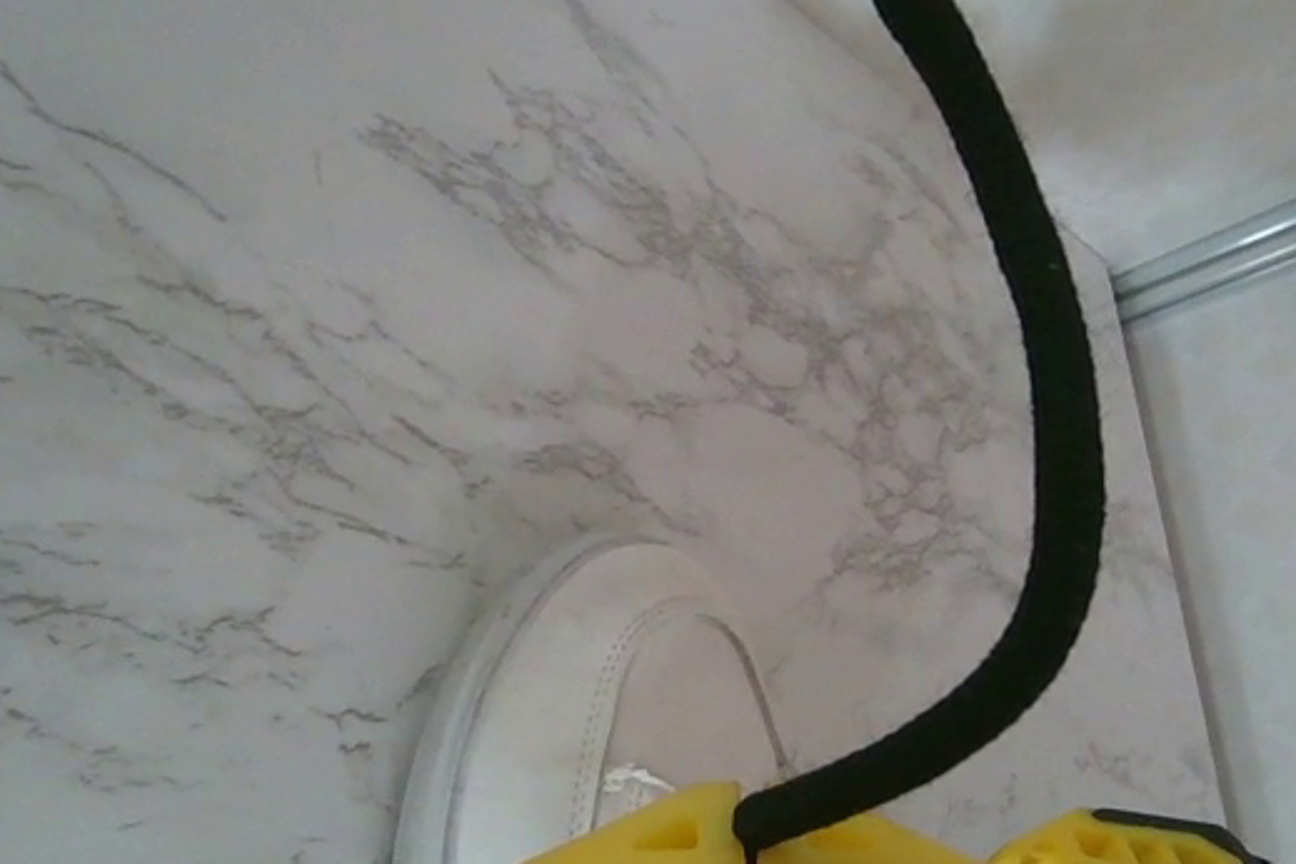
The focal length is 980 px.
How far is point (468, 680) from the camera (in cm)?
21.1
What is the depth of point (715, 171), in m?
0.359
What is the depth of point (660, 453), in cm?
29.9
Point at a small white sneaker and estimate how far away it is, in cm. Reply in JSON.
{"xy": [603, 690], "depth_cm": 20.4}
